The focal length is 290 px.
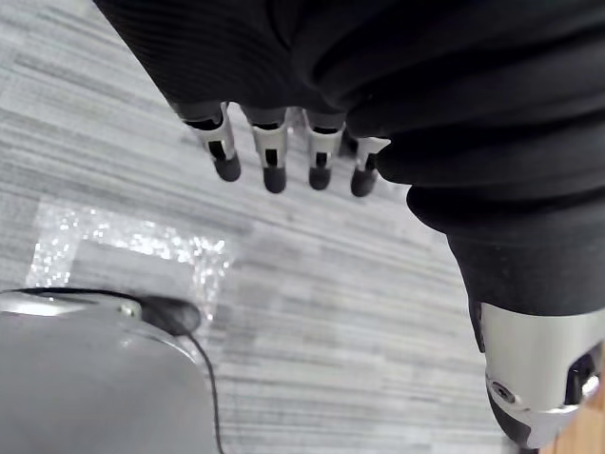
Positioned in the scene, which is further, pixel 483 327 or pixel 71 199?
pixel 71 199

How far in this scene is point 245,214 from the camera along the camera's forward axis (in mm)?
604

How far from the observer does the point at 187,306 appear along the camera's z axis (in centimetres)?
55.8

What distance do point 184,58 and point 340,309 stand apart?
634mm

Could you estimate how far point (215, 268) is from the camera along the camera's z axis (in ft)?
1.894

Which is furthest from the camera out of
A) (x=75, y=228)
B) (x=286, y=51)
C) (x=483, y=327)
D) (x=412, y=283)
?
(x=412, y=283)

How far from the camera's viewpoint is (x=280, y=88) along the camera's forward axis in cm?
8.0

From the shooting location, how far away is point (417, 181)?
2.64 inches

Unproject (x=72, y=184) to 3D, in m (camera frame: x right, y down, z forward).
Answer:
(-0.415, -0.077, 0.526)

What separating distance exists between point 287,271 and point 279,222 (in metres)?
0.110

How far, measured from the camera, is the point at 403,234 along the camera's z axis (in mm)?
718

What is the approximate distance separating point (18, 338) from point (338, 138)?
201mm

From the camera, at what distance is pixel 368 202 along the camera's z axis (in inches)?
27.42

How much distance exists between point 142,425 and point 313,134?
194 mm

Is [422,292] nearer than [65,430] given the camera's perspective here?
No

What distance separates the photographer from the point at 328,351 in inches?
24.84

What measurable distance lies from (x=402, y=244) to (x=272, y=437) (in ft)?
1.719

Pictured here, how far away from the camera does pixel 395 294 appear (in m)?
0.694

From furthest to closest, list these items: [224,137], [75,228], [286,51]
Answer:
[75,228]
[224,137]
[286,51]

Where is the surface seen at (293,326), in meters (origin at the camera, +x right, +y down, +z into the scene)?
(-0.020, 0.219, 0.613)

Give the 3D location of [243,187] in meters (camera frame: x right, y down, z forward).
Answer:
(-0.126, -0.082, 0.608)

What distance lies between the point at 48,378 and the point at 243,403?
495 millimetres

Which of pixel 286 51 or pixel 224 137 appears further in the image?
pixel 224 137
